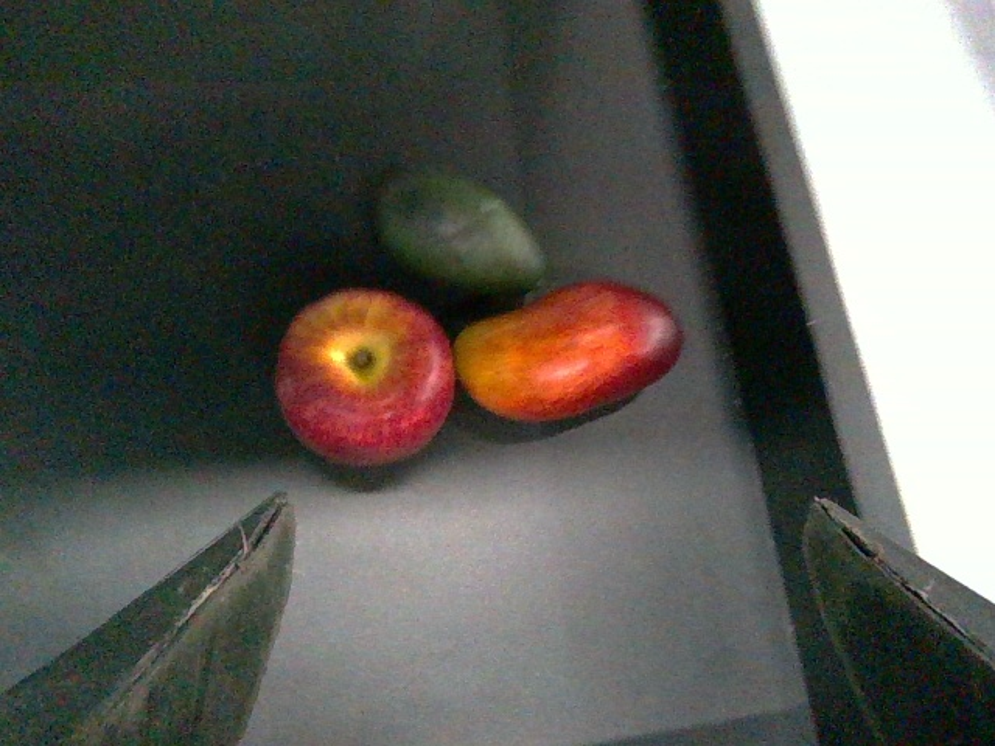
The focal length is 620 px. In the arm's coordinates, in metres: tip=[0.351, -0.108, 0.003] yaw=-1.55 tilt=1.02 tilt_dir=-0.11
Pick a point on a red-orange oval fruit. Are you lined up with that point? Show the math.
Red-orange oval fruit: pixel (593, 342)
Going straight down, the gripper lands at: (410, 636)
Offset right in the image: about 0.072 m
Offset up in the image: about 0.129 m
Image right, in the arm's axes = (cos(yaw), sin(yaw)) = (cos(-1.55), sin(-1.55)) = (0.021, -1.000)
Image up, in the arm's axes = (-sin(yaw), cos(yaw)) = (1.000, 0.021)
Move = offset right * image right + offset up * image up = 0.072 * (0.021, -1.000) + 0.129 * (1.000, 0.021) = (0.131, -0.069) m
New position = tip + move = (0.351, -0.108) + (0.131, -0.069) = (0.482, -0.177) m
Length of the move = sqrt(0.131^2 + (-0.069)^2) = 0.148 m
Lined up (within 0.02 m)? 0.148 >= 0.02, so no
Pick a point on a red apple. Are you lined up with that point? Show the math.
Red apple: pixel (364, 366)
Going straight down, the gripper lands at: (410, 636)
Offset right in the image: about -0.034 m
Offset up in the image: about 0.099 m
Image right, in the arm's axes = (cos(yaw), sin(yaw)) = (cos(-1.55), sin(-1.55)) = (0.021, -1.000)
Image up, in the arm's axes = (-sin(yaw), cos(yaw)) = (1.000, 0.021)
Move = offset right * image right + offset up * image up = -0.034 * (0.021, -1.000) + 0.099 * (1.000, 0.021) = (0.098, 0.036) m
New position = tip + move = (0.351, -0.108) + (0.098, 0.036) = (0.449, -0.072) m
Length of the move = sqrt(0.098^2 + 0.036^2) = 0.104 m
Lined up (within 0.02 m)? 0.104 >= 0.02, so no
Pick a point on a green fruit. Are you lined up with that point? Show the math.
Green fruit: pixel (446, 226)
Going straight down, the gripper lands at: (410, 636)
Offset right in the image: about -0.003 m
Offset up in the image: about 0.183 m
Image right, in the arm's axes = (cos(yaw), sin(yaw)) = (cos(-1.55), sin(-1.55)) = (0.021, -1.000)
Image up, in the arm's axes = (-sin(yaw), cos(yaw)) = (1.000, 0.021)
Move = offset right * image right + offset up * image up = -0.003 * (0.021, -1.000) + 0.183 * (1.000, 0.021) = (0.183, 0.007) m
New position = tip + move = (0.351, -0.108) + (0.183, 0.007) = (0.534, -0.101) m
Length of the move = sqrt(0.183^2 + 0.007^2) = 0.183 m
Lined up (within 0.02 m)? 0.183 >= 0.02, so no
